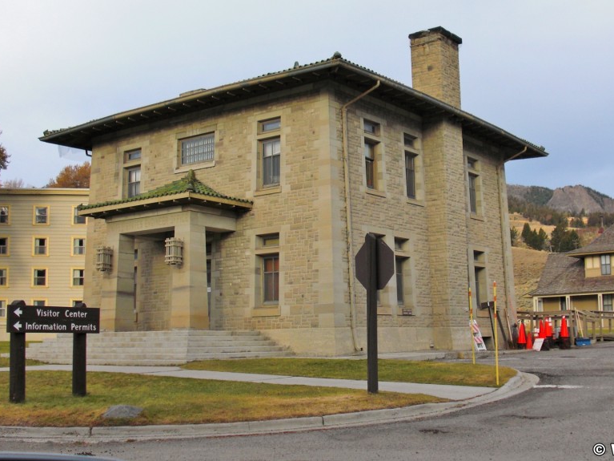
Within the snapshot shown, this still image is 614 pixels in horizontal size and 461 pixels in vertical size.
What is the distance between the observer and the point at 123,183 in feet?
95.7

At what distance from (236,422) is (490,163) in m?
24.2

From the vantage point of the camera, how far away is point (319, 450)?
8544mm

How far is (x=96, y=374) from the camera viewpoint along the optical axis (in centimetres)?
1627

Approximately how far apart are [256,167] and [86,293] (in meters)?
8.56

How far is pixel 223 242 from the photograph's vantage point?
83.6ft

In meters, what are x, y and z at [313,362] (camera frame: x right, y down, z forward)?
(0.17, 3.39, 18.96)

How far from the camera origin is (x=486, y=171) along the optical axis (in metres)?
31.4

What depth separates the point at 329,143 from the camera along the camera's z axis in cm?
2340

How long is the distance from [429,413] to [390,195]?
1501 cm

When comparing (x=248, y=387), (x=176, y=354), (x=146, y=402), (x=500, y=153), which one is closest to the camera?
(x=146, y=402)

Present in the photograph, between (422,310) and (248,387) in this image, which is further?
(422,310)

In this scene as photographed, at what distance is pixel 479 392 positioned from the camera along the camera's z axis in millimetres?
13193

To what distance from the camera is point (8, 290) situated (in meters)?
54.1

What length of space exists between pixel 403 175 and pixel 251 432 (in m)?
17.5

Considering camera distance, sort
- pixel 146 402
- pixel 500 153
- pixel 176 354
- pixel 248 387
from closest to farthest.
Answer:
pixel 146 402, pixel 248 387, pixel 176 354, pixel 500 153

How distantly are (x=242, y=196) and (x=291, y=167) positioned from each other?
86.5 inches

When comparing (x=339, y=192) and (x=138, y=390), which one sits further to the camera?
(x=339, y=192)

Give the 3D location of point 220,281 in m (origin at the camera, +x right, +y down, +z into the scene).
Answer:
(-2.92, 1.71, 25.25)

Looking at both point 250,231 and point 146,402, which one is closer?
point 146,402

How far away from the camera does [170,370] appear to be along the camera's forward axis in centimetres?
1823

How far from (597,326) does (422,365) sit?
35.4 m

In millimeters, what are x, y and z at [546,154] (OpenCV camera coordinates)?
(11056, -3518, 33601)
